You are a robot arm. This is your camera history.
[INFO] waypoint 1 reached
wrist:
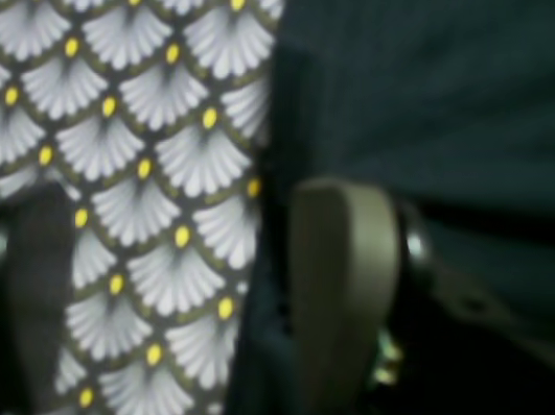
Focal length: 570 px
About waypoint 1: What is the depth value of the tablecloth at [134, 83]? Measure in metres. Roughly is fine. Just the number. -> 0.20
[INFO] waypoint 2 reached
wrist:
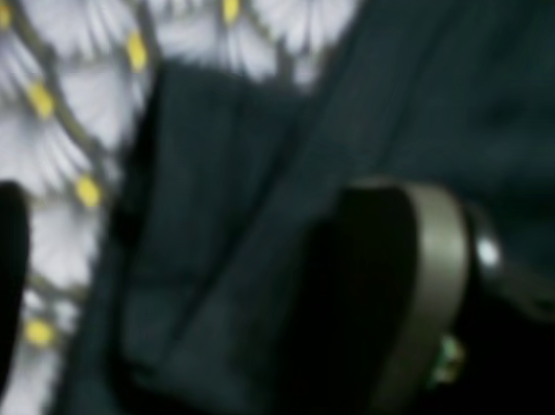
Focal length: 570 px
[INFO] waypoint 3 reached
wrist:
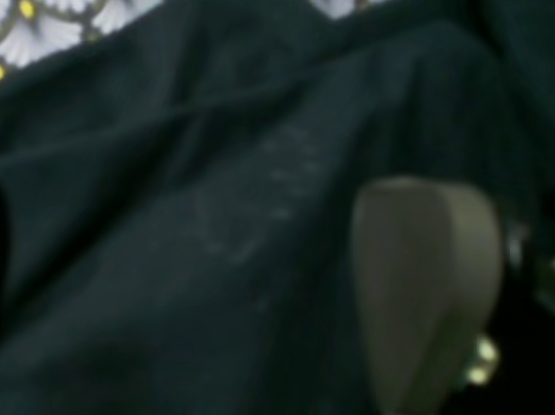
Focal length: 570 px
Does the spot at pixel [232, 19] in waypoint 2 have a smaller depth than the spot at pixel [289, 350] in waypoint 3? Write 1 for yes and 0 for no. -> 1
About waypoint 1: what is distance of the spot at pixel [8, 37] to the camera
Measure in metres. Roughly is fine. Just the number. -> 0.20
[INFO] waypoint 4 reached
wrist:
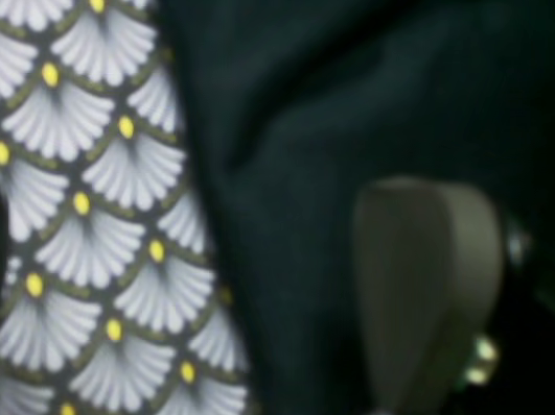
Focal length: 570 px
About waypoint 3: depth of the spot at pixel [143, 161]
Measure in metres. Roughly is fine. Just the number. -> 0.18
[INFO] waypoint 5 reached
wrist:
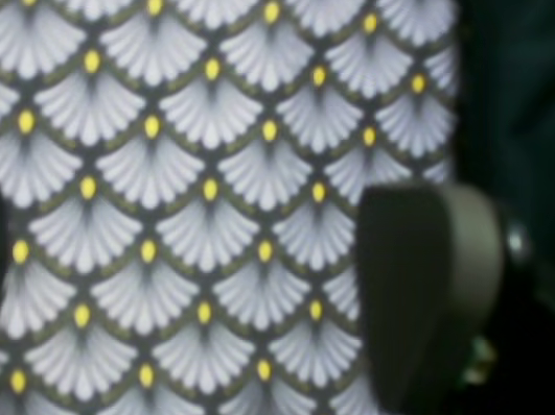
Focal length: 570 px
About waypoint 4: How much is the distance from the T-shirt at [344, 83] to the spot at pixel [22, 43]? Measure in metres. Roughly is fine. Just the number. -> 0.10
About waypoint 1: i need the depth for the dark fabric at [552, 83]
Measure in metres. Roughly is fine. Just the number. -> 0.18
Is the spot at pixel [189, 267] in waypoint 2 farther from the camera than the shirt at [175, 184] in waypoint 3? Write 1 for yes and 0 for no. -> 0
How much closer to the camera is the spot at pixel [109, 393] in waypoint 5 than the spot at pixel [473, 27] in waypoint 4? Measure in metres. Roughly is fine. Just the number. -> 0.03
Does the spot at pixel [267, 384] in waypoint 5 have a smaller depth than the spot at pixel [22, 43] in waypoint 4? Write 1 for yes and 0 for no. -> 0
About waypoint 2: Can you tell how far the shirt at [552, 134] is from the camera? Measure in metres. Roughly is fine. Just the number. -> 0.17
